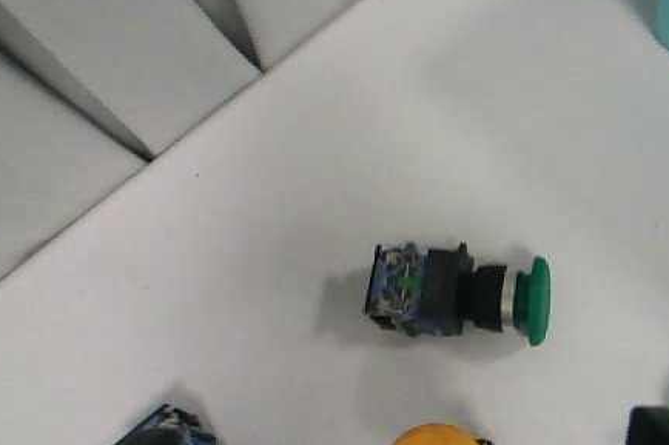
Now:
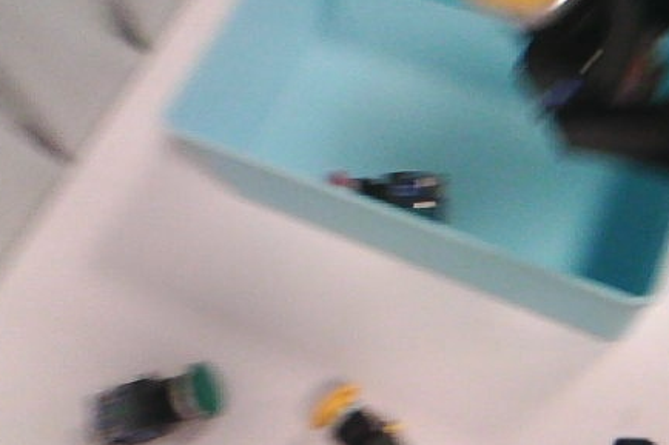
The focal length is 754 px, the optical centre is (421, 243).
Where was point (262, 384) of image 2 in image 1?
[607, 325]
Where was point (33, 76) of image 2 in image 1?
out of view
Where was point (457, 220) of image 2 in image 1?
out of view
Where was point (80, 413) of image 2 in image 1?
[350, 263]
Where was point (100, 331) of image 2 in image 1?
[404, 167]
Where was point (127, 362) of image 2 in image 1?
[426, 220]
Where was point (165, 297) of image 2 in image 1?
[501, 153]
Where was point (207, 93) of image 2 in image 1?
out of view
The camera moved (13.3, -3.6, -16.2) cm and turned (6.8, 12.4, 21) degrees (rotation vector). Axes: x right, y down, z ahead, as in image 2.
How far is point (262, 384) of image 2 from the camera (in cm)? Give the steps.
In image 1: (607, 325)
Lens distortion: small
Corrected for the turn = (607, 325) rotated by (-6.8, -12.4, -21) degrees = (478, 369)
Shift in x = 478 − 262 = 216 px
Pixels from centre = 478 − 421 = 57 px
Depth = (focal length × move right − pixels from centre × move ahead) ÷ shift = (754 × 13.3 − 57 × (-16.2)) ÷ 216 = (10028.2 − (-923.4)) ÷ 216 = 10951.6 ÷ 216 = 50.7 cm
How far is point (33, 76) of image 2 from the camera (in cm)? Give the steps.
In image 1: out of view, so can't triangulate
Depth ≈ 50.3 cm
